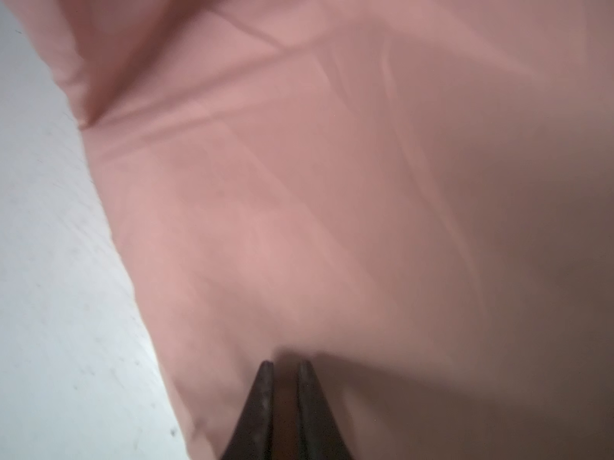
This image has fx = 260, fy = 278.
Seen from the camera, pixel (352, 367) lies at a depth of 99 mm.
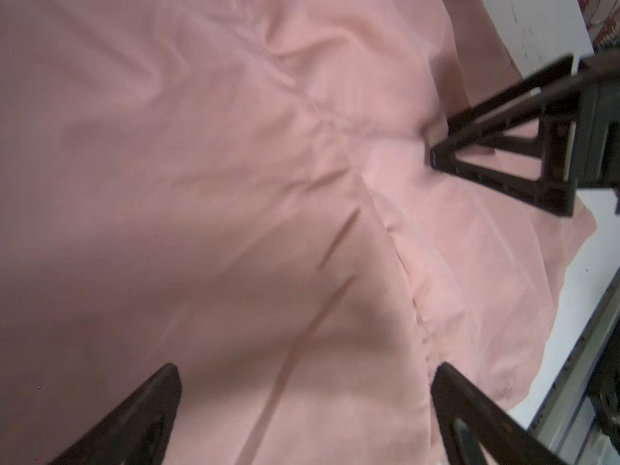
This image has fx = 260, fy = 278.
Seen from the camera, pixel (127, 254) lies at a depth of 117 mm.
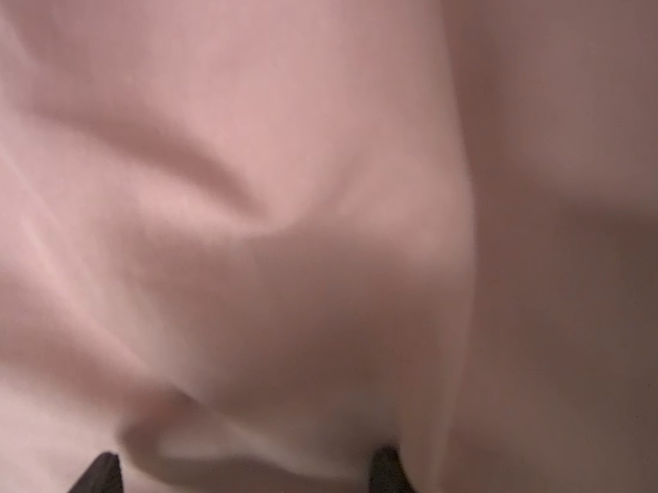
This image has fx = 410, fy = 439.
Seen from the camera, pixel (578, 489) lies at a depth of 98 mm.
